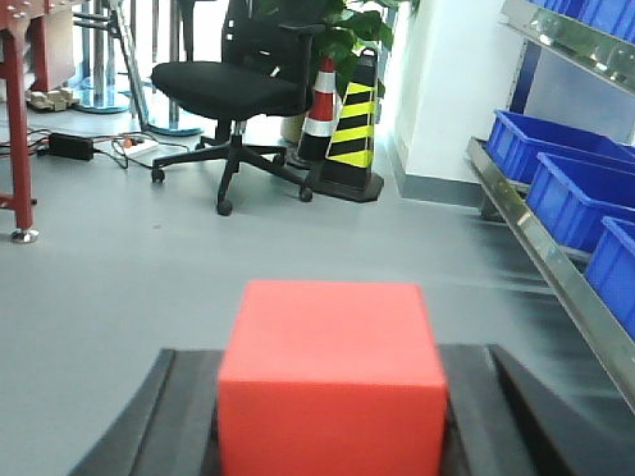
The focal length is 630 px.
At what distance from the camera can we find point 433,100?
275.3 centimetres

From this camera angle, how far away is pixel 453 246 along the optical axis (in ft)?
8.379

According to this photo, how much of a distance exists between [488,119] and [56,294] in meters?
1.889

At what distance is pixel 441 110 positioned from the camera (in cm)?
276.9

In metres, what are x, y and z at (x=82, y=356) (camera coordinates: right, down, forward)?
(-0.603, 0.304, 1.654)

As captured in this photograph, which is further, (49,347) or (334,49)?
(334,49)

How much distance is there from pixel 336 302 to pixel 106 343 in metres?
1.721

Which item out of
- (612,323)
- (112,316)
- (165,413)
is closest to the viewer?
(165,413)

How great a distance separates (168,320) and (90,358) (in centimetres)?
25.8

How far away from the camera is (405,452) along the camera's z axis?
9.1 cm

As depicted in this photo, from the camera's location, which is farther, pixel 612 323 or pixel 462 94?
pixel 462 94

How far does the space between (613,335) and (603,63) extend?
73.4 cm

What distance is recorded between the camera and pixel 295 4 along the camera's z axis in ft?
8.460

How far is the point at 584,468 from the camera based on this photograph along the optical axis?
0.241 ft

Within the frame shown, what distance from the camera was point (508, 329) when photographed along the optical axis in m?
2.060

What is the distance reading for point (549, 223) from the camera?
185.5 centimetres

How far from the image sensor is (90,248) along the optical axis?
2.136 metres

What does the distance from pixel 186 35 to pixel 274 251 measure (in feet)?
3.395

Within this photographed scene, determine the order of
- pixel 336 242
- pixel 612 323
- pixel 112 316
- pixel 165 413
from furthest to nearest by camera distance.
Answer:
pixel 336 242
pixel 112 316
pixel 612 323
pixel 165 413

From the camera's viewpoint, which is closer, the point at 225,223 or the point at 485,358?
the point at 485,358

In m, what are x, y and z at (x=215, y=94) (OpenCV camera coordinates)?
(-0.386, -0.548, 2.392)

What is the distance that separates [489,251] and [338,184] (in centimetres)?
73.1

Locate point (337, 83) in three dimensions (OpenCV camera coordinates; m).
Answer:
(0.089, -0.699, 2.840)
